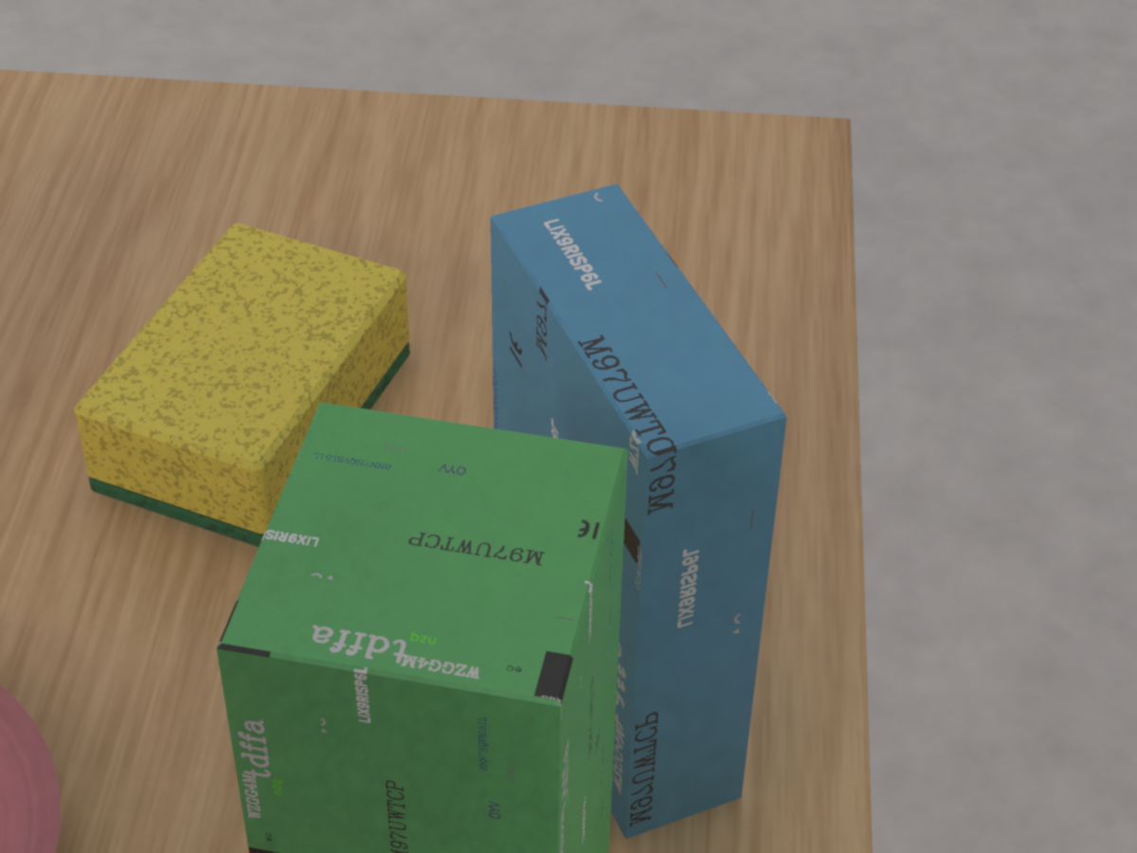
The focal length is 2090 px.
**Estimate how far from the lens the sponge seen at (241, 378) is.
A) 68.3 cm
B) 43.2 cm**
A)

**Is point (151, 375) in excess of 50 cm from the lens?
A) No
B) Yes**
B)

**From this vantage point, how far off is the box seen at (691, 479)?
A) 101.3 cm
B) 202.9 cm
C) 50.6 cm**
C)

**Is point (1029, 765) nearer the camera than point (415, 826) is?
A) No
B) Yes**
A)

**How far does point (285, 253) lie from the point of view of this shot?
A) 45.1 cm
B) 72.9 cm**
B)

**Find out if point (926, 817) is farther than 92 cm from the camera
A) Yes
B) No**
A)

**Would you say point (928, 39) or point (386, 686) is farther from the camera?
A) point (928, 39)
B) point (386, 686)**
A)

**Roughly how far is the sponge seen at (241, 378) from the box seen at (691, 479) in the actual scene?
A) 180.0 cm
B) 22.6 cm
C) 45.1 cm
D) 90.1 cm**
B)

